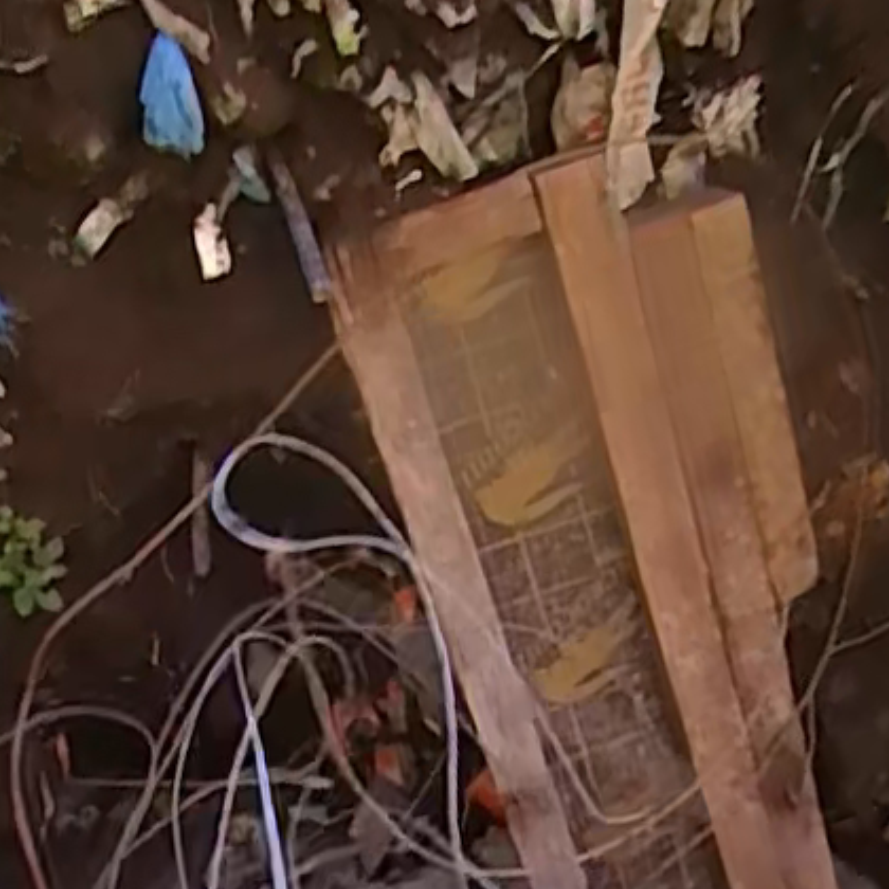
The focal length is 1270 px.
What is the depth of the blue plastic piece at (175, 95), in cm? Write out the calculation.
Edge pixels: (162, 32), (176, 155)
Real span ≈ 7.7 cm
Apparent span = √((176 − 162)² + (155 − 32)²) = 124 px
Distance from the camera = focal length × real span ÷ apparent span = 1270 × 7.7 ÷ 124 = 78.9 cm
